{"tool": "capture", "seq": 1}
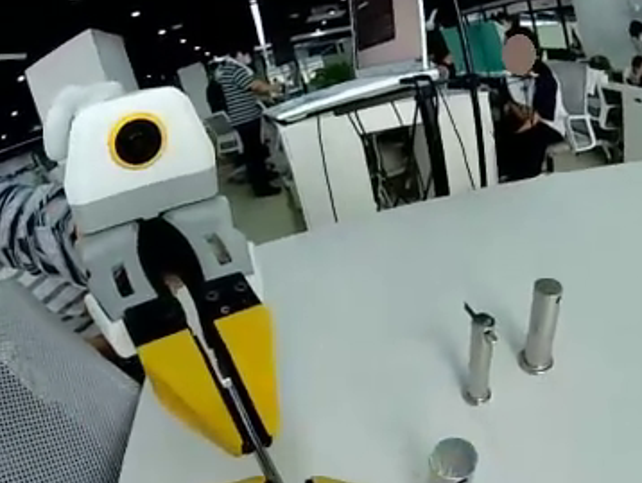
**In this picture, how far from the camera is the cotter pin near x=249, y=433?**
4 inches

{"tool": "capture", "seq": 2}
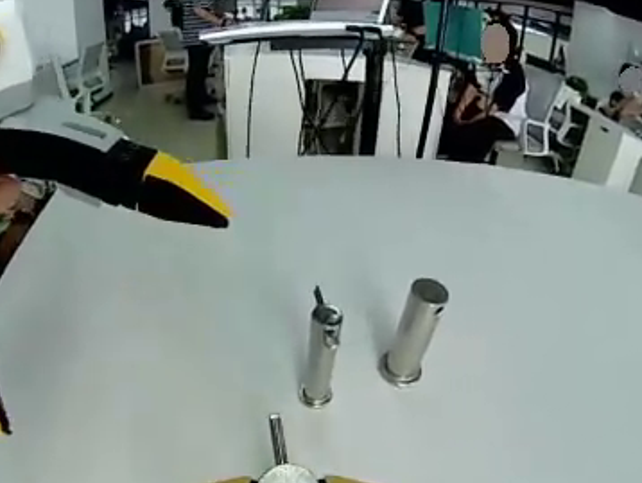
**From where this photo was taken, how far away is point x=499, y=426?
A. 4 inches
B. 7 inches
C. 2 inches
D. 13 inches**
B

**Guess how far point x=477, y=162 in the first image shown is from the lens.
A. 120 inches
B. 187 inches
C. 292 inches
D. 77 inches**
D

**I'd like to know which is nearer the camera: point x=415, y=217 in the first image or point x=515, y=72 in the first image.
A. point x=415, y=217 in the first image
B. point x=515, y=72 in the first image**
A

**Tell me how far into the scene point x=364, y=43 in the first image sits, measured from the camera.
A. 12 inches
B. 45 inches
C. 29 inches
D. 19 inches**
C

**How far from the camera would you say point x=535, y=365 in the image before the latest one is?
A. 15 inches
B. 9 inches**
B

